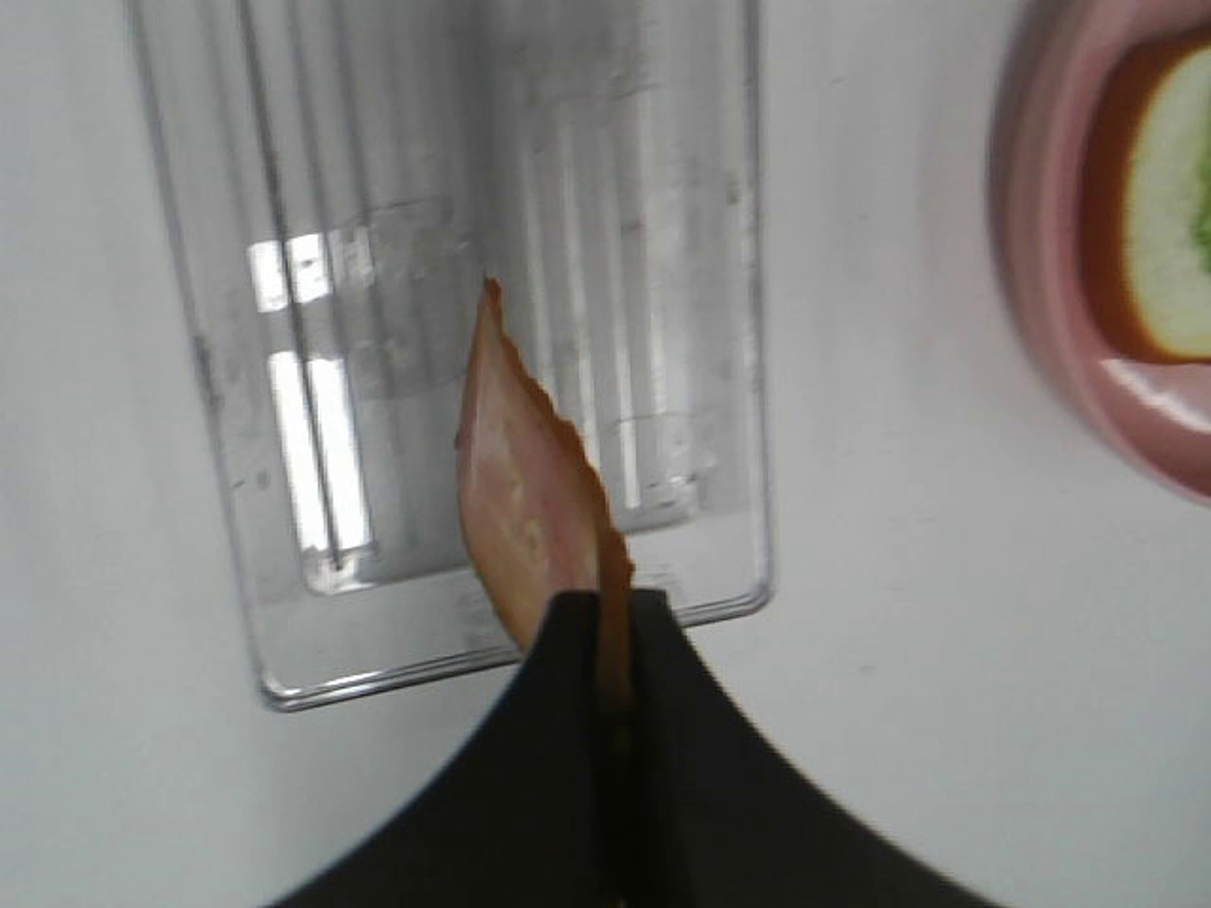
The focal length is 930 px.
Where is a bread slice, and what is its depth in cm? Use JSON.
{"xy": [1145, 199], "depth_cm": 26.9}
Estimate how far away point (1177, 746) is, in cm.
35.2
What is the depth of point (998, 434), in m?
0.306
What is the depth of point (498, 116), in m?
0.253
